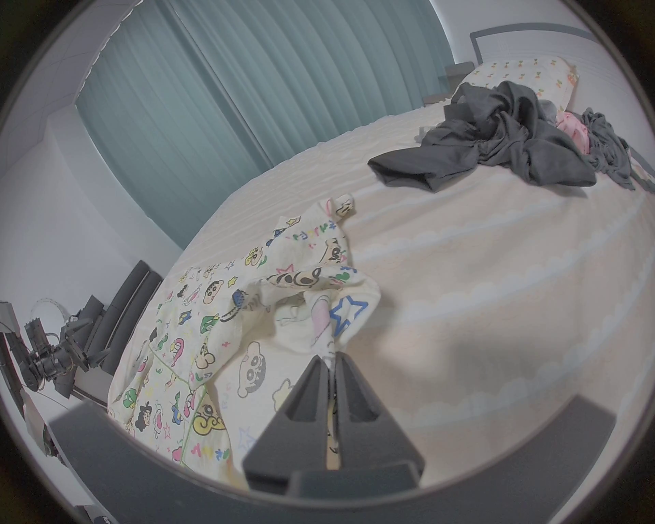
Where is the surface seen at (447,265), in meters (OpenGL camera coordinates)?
(0.109, -0.003, -0.141)

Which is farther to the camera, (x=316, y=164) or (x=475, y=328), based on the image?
(x=316, y=164)

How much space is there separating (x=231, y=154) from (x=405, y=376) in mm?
1681

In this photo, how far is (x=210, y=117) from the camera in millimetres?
962

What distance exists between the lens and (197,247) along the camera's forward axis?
0.618 m

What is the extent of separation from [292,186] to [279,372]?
0.513 meters

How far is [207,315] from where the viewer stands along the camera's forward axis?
25.0 centimetres

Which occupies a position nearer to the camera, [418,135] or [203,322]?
[203,322]

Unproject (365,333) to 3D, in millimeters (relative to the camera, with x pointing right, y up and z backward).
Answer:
(32, -58, -138)

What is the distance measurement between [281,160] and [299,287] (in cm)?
143.1

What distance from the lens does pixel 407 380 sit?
102 mm

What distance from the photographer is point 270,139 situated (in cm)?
113.9

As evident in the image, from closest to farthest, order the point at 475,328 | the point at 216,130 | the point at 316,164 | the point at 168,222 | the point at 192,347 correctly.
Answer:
the point at 475,328 → the point at 192,347 → the point at 316,164 → the point at 216,130 → the point at 168,222

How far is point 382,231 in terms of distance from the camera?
20.3 cm

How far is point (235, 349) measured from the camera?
0.516 feet

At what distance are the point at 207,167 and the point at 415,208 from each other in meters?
1.756

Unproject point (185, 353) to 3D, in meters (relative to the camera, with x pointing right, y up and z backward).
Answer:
(-0.218, -0.140, -0.207)

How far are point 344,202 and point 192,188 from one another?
185.9 centimetres

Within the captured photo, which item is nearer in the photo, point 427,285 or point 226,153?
point 427,285

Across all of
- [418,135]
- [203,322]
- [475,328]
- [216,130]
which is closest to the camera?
[475,328]

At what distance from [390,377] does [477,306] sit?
0.282 ft

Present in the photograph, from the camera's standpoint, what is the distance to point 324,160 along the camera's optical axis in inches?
22.55

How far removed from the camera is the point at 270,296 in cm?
16.2
